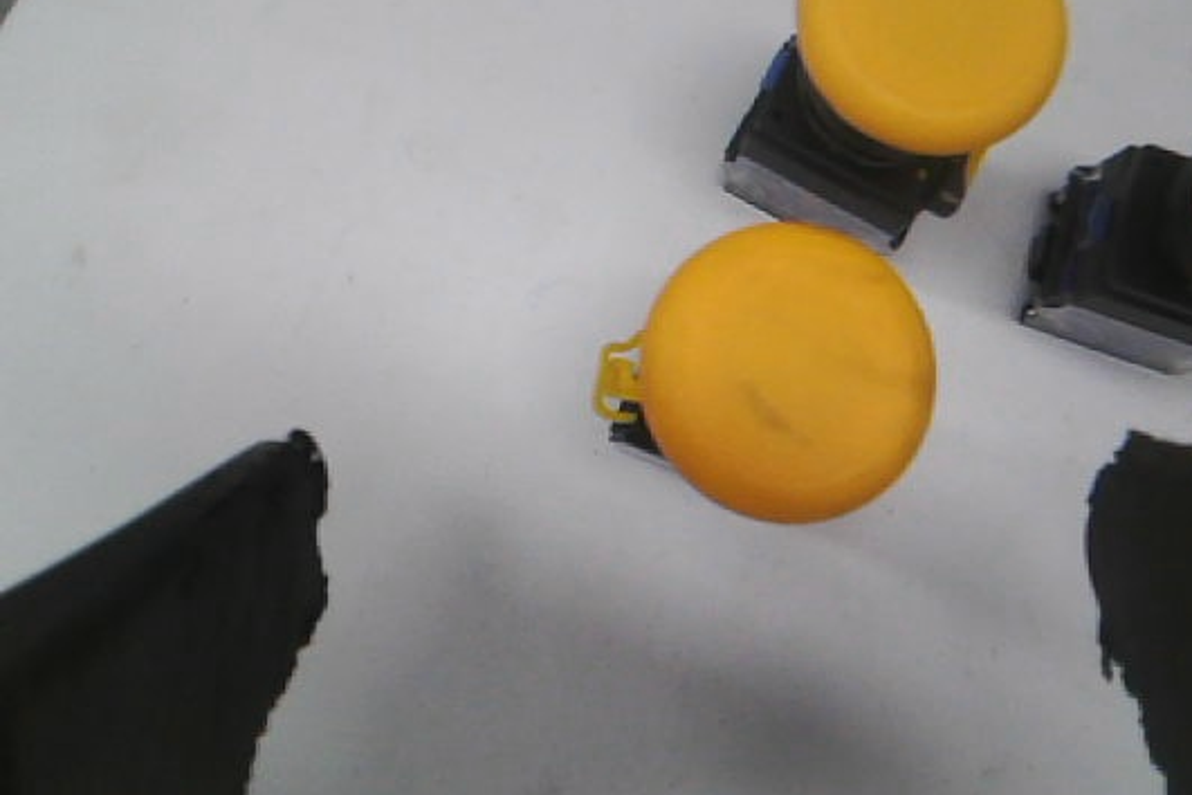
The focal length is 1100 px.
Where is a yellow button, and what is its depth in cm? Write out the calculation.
Location: (930, 3)
Edge pixels: (798, 22), (1065, 22)
Size in the image = 1065 − 798 = 267 px
Physical size ≈ 3.7 cm
Depth = focal length × physical size ÷ size in the image = 1100 × 3.7 ÷ 267 = 15.2 cm
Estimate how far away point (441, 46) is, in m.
0.220
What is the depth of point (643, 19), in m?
0.226
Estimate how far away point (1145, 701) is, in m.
0.096
